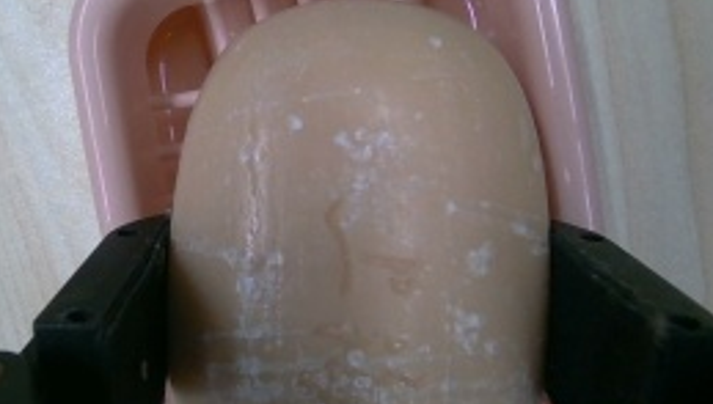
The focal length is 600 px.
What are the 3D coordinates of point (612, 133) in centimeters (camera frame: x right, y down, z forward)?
(5.6, -1.5, 13.8)

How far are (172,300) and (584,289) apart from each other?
0.176ft

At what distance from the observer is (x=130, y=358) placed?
0.068 metres

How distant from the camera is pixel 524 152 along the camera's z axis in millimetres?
82

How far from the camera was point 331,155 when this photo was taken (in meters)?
0.072

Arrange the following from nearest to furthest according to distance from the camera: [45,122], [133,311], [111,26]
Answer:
[133,311] → [111,26] → [45,122]

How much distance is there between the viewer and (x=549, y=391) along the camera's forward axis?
0.284 feet

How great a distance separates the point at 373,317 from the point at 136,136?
0.190 feet

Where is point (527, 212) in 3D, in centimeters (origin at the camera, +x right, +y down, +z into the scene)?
(2.2, 0.1, 8.0)

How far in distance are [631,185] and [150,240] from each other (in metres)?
0.107

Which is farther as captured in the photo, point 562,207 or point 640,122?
point 640,122

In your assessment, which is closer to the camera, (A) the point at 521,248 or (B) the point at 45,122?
(A) the point at 521,248

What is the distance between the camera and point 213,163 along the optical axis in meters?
0.075

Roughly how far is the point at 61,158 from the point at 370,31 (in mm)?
90

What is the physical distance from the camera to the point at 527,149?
0.083m

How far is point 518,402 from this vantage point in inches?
3.05

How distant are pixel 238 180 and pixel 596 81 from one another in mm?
95

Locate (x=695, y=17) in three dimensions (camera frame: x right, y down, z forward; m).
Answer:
(0.072, -0.039, 0.137)

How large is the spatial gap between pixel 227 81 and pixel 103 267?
0.029 meters

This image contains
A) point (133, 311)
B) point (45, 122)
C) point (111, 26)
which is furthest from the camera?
point (45, 122)

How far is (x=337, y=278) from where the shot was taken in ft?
0.232

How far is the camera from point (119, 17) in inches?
3.94
